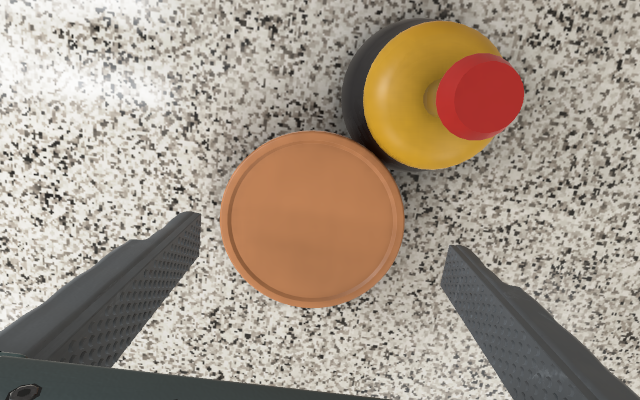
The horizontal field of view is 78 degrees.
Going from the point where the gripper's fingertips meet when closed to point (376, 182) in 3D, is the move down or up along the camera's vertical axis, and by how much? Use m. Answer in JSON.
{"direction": "up", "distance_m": 0.037}

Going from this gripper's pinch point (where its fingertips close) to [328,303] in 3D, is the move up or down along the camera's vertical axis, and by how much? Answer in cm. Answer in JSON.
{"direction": "down", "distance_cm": 4.1}

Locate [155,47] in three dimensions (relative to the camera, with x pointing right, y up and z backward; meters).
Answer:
(-0.110, 0.102, -0.263)

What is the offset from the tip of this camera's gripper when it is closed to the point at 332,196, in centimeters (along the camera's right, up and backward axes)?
(0.6, 2.8, -3.2)

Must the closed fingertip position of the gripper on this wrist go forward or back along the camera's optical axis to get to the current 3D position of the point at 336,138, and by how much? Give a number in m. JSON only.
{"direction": "forward", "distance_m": 0.022}

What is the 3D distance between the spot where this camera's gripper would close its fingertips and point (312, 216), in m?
0.04

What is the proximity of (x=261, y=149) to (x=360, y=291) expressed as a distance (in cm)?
10.9

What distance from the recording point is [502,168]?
281mm

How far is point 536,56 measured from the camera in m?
0.26

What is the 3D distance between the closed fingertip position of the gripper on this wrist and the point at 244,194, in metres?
0.07

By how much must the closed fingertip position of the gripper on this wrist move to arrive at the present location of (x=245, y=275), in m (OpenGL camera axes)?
(-0.049, -0.022, -0.044)

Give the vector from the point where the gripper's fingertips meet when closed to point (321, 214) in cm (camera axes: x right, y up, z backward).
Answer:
(-0.1, 1.7, -3.5)

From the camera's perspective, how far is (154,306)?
5.87 inches

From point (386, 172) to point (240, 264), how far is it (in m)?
0.11

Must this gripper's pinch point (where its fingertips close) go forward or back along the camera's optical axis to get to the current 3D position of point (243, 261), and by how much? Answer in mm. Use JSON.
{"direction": "forward", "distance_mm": 43}

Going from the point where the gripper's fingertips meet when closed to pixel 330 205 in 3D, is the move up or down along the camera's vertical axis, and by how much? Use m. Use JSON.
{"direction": "up", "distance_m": 0.023}

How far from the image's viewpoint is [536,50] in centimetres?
26.1

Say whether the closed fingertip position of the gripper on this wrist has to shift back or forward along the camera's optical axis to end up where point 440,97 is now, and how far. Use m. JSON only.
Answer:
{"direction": "back", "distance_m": 0.053}

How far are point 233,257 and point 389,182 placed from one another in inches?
4.24

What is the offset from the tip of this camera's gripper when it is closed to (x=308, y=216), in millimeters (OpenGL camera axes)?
(-9, 16, -36)
